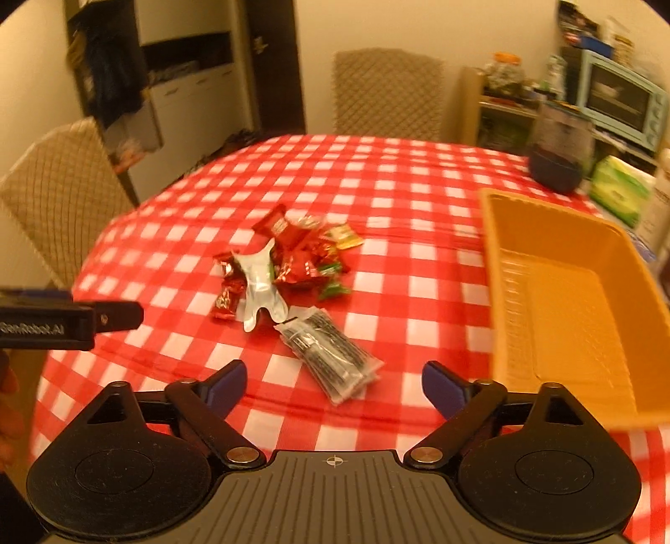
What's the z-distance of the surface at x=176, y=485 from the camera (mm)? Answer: 43 mm
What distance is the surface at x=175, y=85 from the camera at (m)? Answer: 1.793 m
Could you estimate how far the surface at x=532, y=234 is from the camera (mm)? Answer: 311 mm
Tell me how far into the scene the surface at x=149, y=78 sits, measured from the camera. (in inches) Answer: 61.7 in
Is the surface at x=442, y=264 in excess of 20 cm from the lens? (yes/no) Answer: Yes
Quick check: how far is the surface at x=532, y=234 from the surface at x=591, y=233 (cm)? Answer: 8.6 cm
